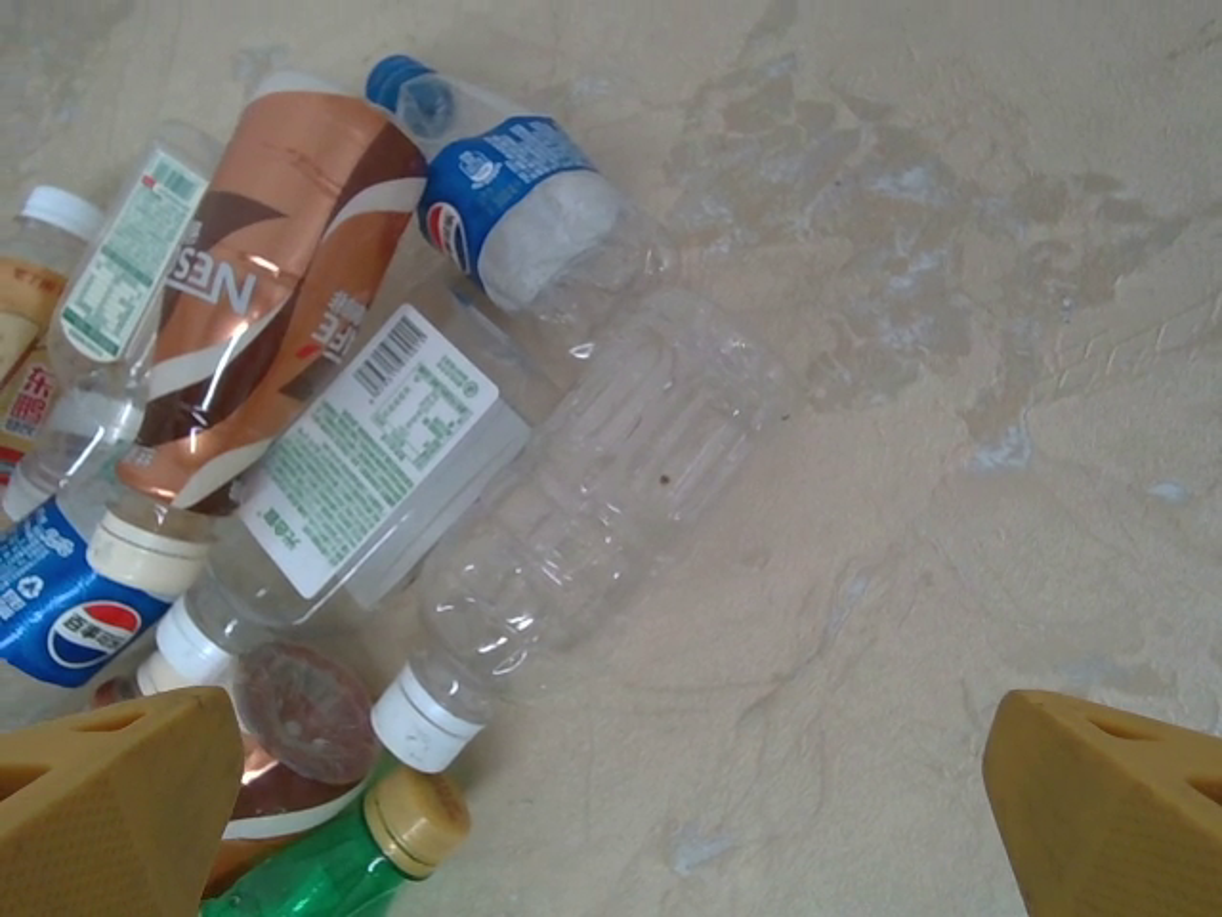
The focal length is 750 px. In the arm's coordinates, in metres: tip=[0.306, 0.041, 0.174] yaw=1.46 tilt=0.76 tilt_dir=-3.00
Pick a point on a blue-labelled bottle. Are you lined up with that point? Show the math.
Blue-labelled bottle: at (506, 182)
Going straight down, the gripper lands at: (730, 681)
Offset right in the picture ≈ -0.063 m
Offset up in the picture ≈ 0.162 m
Picture right, in the arm's axes = (cos(yaw), sin(yaw)) = (cos(1.46), sin(1.46)) = (0.111, 0.994)
Picture up, in the arm's axes = (-sin(yaw), cos(yaw)) = (-0.994, 0.111)
Move = offset right × picture right + offset up × picture up = -0.063 × (0.111, 0.994) + 0.162 × (-0.994, 0.111) = (-0.168, -0.045) m
Goal = tip + move = (0.306, 0.041) + (-0.168, -0.045) = (0.138, -0.004) m
Distance to move = √((-0.168)² + (-0.045)²) = 0.174 m
Lined up (within 0.02 m)? 0.174 ≥ 0.02, so no
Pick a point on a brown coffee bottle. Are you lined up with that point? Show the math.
Brown coffee bottle: at (270, 287)
Going straight down, the gripper lands at: (730, 681)
Offset right in the picture ≈ -0.121 m
Offset up in the picture ≈ 0.111 m
Picture right, in the arm's axes = (cos(yaw), sin(yaw)) = (cos(1.46), sin(1.46)) = (0.111, 0.994)
Picture up, in the arm's axes = (-sin(yaw), cos(yaw)) = (-0.994, 0.111)
Move = offset right × picture right + offset up × picture up = -0.121 × (0.111, 0.994) + 0.111 × (-0.994, 0.111) = (-0.124, -0.108) m
Goal = tip + move = (0.306, 0.041) + (-0.124, -0.108) = (0.182, -0.067) m
Distance to move = √((-0.124)² + (-0.108)²) = 0.164 m
Lined up (within 0.02 m)? 0.164 ≥ 0.02, so no
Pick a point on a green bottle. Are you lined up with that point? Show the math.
Green bottle: at (327, 870)
Going straight down, the gripper lands at: (730, 681)
Offset right in the picture ≈ -0.113 m
Offset up in the picture ≈ -0.052 m
Picture right, in the arm's axes = (cos(yaw), sin(yaw)) = (cos(1.46), sin(1.46)) = (0.111, 0.994)
Picture up, in the arm's axes = (-sin(yaw), cos(yaw)) = (-0.994, 0.111)
Move = offset right × picture right + offset up × picture up = -0.113 × (0.111, 0.994) + (-0.052) × (-0.994, 0.111) = (0.039, -0.118) m
Goal = tip + move = (0.306, 0.041) + (0.039, -0.118) = (0.345, -0.077) m
Distance to move = √(0.039² + (-0.118)²) = 0.124 m
Lined up (within 0.02 m)? 0.124 ≥ 0.02, so no
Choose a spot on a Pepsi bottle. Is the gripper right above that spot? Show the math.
Pepsi bottle: at (77, 602)
Going straight down, the gripper lands at: (730, 681)
Offset right in the picture ≈ -0.207 m
Offset up in the picture ≈ 0.024 m
Picture right, in the arm's axes = (cos(yaw), sin(yaw)) = (cos(1.46), sin(1.46)) = (0.111, 0.994)
Picture up, in the arm's axes = (-sin(yaw), cos(yaw)) = (-0.994, 0.111)
Move = offset right × picture right + offset up × picture up = -0.207 × (0.111, 0.994) + 0.024 × (-0.994, 0.111) = (-0.047, -0.203) m
Goal = tip + move = (0.306, 0.041) + (-0.047, -0.203) = (0.259, -0.162) m
Distance to move = √((-0.047)² + (-0.203)²) = 0.208 m
Lined up (within 0.02 m)? 0.208 ≥ 0.02, so no
